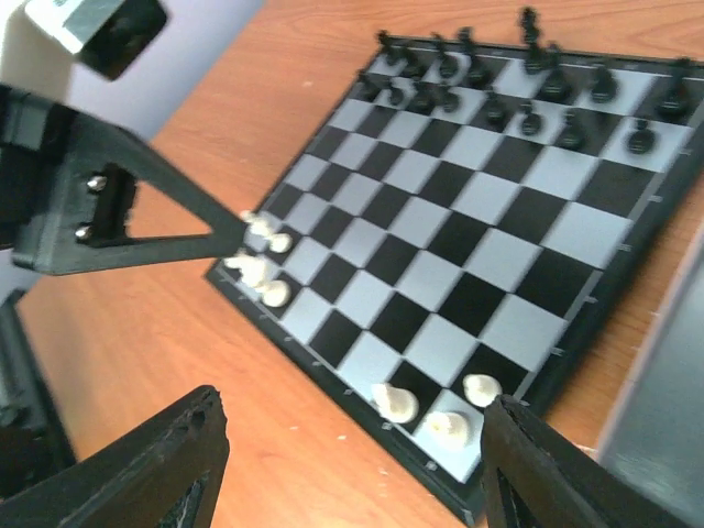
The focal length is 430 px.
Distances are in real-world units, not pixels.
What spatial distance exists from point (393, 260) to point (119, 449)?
23.3 cm

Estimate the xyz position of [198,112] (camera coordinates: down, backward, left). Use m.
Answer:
(-0.195, -0.560, 0.200)

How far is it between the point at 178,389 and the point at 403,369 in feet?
0.667

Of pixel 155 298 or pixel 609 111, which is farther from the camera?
pixel 155 298

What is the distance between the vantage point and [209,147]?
0.503 meters

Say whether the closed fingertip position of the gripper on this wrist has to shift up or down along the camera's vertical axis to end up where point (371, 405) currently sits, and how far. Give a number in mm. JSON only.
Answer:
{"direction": "down", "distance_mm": 50}

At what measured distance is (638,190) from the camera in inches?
9.00

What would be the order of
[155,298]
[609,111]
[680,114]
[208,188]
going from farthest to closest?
[208,188]
[155,298]
[609,111]
[680,114]

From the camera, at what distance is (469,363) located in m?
0.231

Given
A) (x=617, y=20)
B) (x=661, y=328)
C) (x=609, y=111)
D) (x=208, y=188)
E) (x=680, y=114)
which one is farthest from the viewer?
(x=208, y=188)

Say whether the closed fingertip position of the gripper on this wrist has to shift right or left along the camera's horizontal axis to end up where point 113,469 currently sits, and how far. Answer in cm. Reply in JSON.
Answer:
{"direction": "left", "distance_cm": 3.3}

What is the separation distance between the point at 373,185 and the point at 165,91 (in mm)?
469

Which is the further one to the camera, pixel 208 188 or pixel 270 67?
pixel 270 67

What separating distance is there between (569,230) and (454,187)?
0.079m

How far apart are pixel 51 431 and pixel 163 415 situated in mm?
430

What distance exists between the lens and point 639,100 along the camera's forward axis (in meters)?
0.251

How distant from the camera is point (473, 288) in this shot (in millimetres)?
249

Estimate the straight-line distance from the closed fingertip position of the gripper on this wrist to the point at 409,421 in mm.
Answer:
149

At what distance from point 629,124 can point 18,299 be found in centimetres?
71.7

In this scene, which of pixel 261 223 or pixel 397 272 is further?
pixel 261 223

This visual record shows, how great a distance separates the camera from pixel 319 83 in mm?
454

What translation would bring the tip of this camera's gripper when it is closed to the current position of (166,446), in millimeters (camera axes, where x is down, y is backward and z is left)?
(-4, 29, 30)

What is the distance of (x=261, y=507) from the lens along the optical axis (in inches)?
10.56

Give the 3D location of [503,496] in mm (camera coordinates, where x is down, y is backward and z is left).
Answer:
(45, -81, -29)

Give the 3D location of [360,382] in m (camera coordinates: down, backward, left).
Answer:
(0.072, -0.256, -0.005)

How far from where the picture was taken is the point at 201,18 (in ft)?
2.066

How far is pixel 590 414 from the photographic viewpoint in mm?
207
